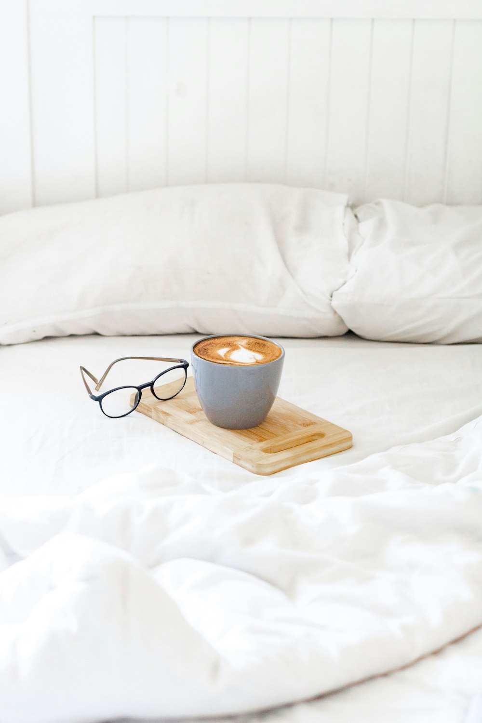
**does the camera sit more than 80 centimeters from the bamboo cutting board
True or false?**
True.

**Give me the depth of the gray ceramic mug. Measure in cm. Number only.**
112.4

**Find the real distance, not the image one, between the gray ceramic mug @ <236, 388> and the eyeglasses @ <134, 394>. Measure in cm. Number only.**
16.2

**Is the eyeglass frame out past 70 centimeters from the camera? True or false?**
True.

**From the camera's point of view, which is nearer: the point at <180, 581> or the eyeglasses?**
point at <180, 581>

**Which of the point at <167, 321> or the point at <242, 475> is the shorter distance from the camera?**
point at <242, 475>

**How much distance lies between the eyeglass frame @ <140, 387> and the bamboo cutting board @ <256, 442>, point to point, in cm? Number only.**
15.9

